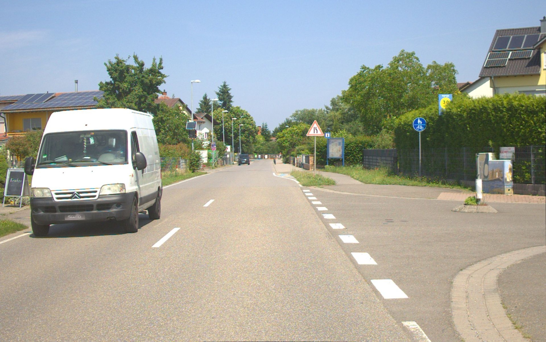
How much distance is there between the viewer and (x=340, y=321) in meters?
8.80

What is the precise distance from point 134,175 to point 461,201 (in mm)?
13857

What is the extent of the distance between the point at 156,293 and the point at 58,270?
263cm

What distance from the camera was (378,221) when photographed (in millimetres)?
21032

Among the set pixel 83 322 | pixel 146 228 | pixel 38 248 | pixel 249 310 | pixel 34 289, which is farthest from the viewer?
pixel 146 228

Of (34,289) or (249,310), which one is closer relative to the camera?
(249,310)

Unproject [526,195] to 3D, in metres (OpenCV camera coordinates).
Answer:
(8.36, 0.91, 31.86)

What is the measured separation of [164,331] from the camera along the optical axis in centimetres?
818

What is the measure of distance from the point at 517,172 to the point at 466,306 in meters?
24.3

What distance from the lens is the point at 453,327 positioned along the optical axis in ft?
27.7

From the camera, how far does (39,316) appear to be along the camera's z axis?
351 inches

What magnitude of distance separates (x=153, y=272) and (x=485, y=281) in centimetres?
406

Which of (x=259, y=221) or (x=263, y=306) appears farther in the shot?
(x=259, y=221)

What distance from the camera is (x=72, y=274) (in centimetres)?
1214

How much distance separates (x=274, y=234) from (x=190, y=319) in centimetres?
896

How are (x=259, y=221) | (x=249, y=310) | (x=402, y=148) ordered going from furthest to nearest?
(x=402, y=148) → (x=259, y=221) → (x=249, y=310)

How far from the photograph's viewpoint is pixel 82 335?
26.4 feet

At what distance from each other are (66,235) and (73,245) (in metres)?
2.22

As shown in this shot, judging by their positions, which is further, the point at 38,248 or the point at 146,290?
the point at 38,248

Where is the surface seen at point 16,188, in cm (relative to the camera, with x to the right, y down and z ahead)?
(-791, 66, 3028)

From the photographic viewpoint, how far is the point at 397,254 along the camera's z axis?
14.5m

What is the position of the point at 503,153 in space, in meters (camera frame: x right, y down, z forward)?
(8.16, -0.49, 34.18)

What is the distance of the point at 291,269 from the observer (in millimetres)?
12593
